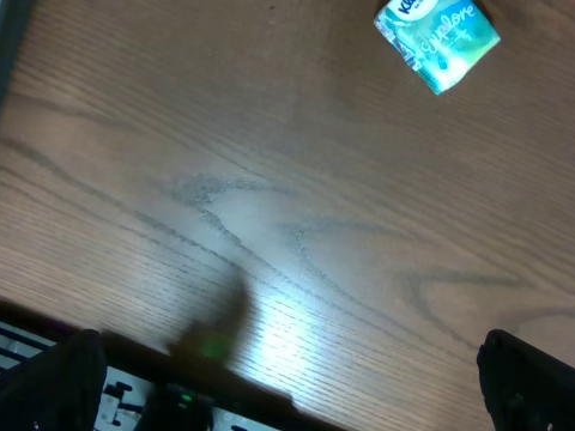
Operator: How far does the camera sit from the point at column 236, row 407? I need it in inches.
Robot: Approx. 14.3 in
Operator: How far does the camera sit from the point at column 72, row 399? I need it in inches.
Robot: Approx. 3.4 in
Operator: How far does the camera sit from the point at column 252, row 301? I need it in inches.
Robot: Approx. 14.0 in
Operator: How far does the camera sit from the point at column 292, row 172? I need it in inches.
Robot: Approx. 13.0 in
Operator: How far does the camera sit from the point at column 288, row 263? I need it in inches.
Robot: Approx. 13.7 in
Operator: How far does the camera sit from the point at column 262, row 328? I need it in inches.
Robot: Approx. 14.3 in
